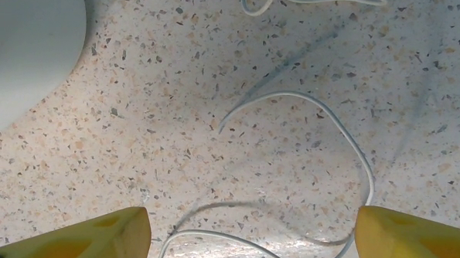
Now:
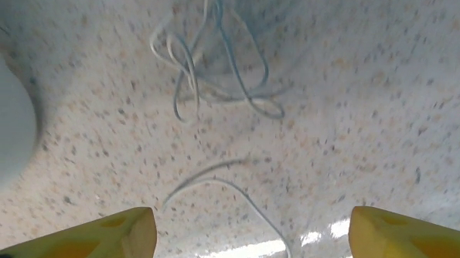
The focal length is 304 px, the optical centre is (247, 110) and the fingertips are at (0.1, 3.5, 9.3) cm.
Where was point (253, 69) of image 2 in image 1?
out of view
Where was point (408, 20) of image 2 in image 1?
out of view
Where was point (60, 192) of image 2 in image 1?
[107, 103]
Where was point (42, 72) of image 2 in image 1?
out of view
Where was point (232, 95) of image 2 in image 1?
out of view
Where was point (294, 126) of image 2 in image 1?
[388, 34]
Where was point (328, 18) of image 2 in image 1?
out of view
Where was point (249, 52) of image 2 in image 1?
out of view
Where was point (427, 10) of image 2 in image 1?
out of view
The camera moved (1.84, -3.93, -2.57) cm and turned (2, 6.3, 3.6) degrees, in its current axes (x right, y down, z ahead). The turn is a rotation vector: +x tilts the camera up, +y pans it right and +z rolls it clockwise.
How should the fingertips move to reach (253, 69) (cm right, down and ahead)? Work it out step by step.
In image 1: out of view, so can't triangulate
Depth by eye ≈ 15.8 cm
Right of the camera = (x - centre x) * depth / focal length = (253 - 247) * 15.8 / 304 = 0.3 cm
Down from the camera = (y - centre y) * depth / focal length = (69 - 110) * 15.8 / 304 = -2.1 cm
Offset = (right, down, depth) - fingertips = (0.3, -2.1, 15.8) - (0.1, 3.5, 9.3) = (0.2, -5.6, 6.5) cm
Would the fingertips close on that exact spot? no
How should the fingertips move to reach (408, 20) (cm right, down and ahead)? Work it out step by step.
In image 1: out of view, so can't triangulate
Depth by eye ≈ 15.4 cm
Right of the camera = (x - centre x) * depth / focal length = (408 - 247) * 15.4 / 304 = 8.2 cm
Down from the camera = (y - centre y) * depth / focal length = (20 - 110) * 15.4 / 304 = -4.6 cm
Offset = (right, down, depth) - fingertips = (8.2, -4.6, 15.4) - (0.1, 3.5, 9.3) = (8.1, -8.1, 6.1) cm
Would the fingertips close on that exact spot? no
